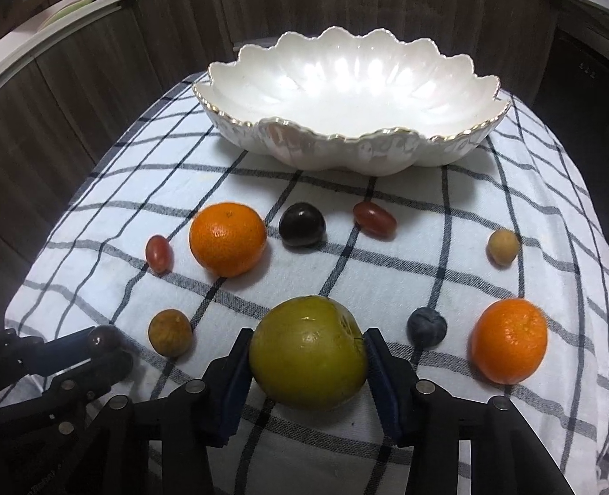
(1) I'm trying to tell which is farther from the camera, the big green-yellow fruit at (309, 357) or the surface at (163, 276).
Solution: the surface at (163, 276)
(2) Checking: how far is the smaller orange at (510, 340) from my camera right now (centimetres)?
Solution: approximately 9.2 cm
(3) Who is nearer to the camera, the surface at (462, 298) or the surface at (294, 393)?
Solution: the surface at (294, 393)
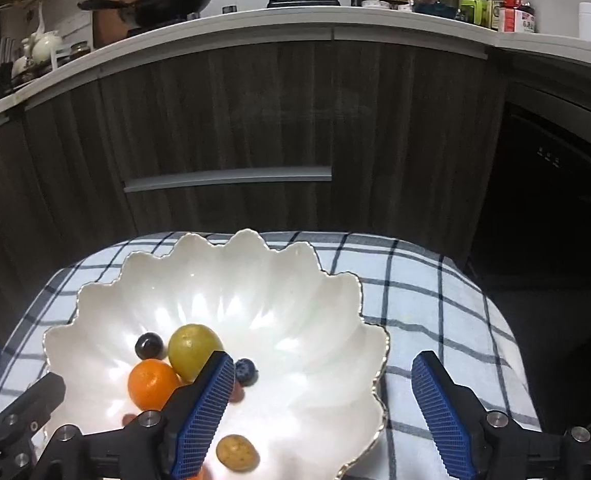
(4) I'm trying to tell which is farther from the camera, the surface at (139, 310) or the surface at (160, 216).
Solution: the surface at (160, 216)
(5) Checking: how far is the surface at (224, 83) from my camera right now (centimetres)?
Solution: approximately 64.2 cm
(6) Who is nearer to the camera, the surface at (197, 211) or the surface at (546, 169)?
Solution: the surface at (546, 169)
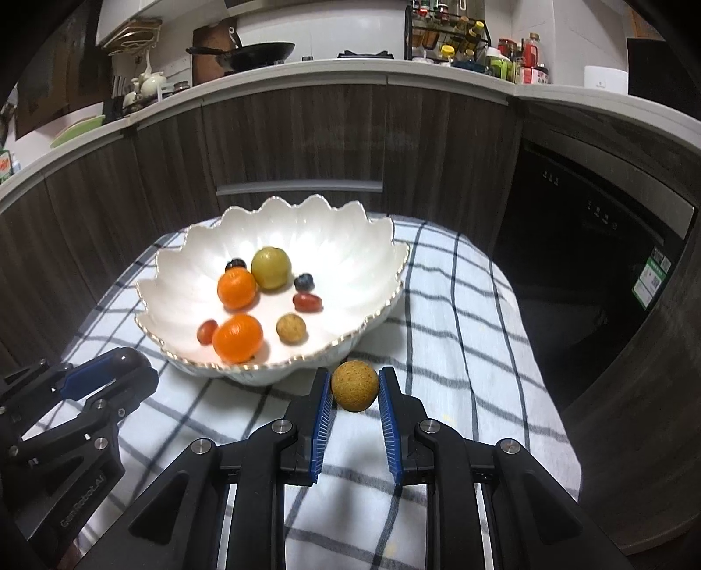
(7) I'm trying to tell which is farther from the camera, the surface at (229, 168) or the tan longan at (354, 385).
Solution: the surface at (229, 168)
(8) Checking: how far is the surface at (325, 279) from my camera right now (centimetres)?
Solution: approximately 31.3 cm
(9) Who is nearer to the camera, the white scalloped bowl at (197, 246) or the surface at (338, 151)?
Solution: the white scalloped bowl at (197, 246)
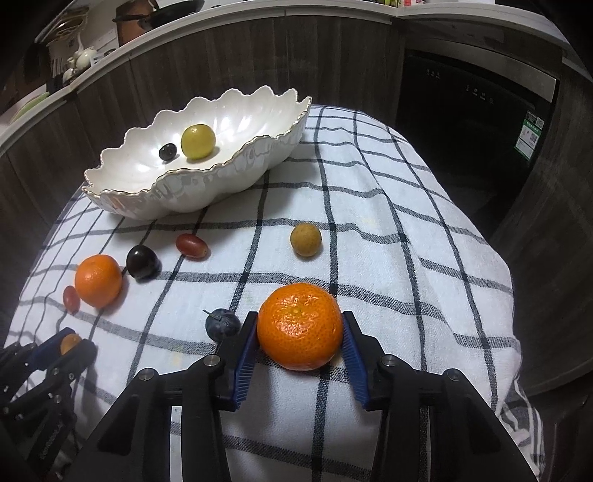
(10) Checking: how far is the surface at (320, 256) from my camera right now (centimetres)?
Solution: approximately 15.9 cm
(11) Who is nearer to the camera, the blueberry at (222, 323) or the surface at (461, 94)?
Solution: the blueberry at (222, 323)
